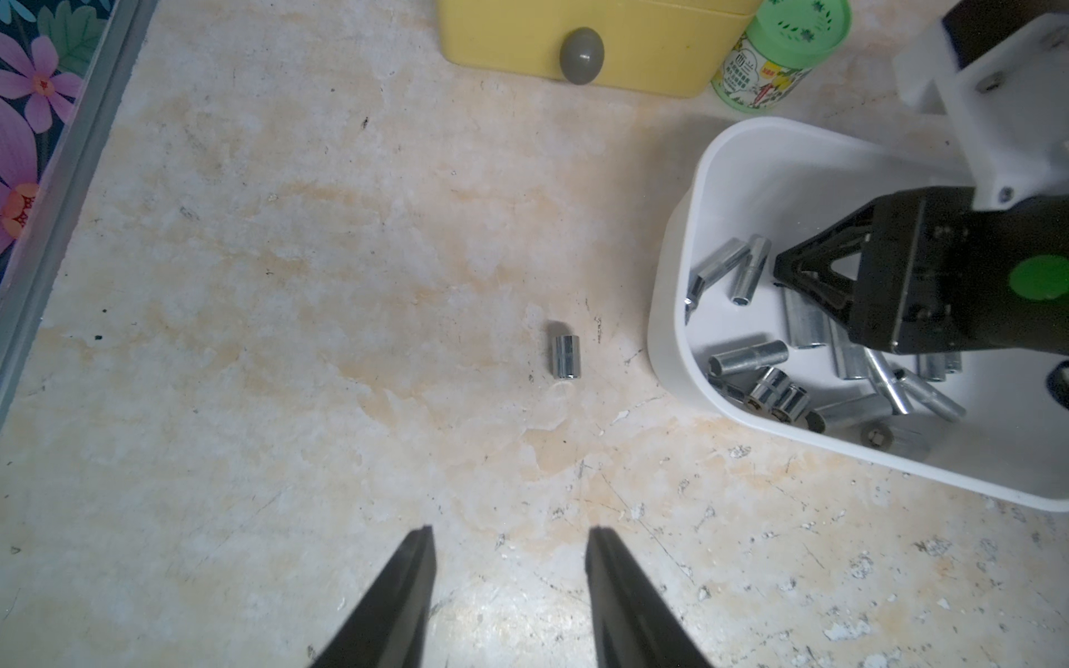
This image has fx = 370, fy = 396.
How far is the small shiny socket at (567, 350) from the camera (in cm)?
21.5
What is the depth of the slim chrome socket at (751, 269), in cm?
25.2
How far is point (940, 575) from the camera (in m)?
0.24
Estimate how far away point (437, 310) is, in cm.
24.6
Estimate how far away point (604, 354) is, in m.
0.25
